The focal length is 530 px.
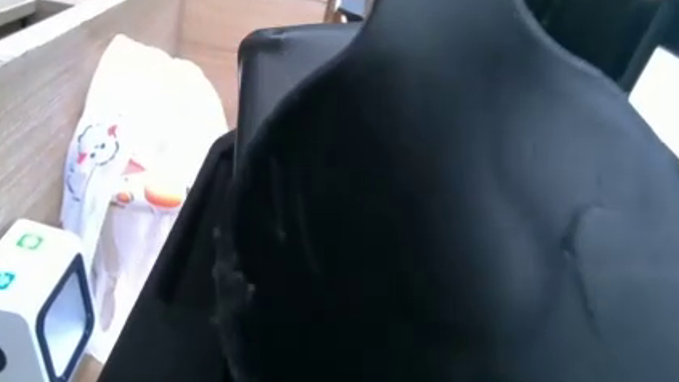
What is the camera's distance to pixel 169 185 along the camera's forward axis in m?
0.541

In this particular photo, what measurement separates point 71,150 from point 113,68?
91 millimetres

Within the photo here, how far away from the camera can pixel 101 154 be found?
18.89 inches

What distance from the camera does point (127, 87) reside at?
49.9 cm

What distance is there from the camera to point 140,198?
54.0cm

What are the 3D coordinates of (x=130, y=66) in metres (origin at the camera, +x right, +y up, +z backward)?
(-0.210, 0.125, -0.504)

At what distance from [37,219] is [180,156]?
0.535ft

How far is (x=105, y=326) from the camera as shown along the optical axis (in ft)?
2.123

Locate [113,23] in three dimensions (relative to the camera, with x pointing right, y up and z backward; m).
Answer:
(-0.249, 0.185, -0.546)

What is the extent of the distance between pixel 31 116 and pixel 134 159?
15.0cm

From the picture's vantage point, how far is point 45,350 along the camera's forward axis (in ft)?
1.214

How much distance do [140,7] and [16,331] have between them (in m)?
0.446

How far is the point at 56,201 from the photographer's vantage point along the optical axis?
0.489m

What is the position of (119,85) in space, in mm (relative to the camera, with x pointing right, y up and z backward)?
(-217, 104, -495)

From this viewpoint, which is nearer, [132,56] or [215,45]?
[132,56]

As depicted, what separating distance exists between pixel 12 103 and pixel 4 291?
0.451 feet

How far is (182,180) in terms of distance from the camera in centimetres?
54.7

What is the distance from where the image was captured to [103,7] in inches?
20.62

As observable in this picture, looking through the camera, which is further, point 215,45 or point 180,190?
point 215,45

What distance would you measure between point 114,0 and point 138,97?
0.140 meters
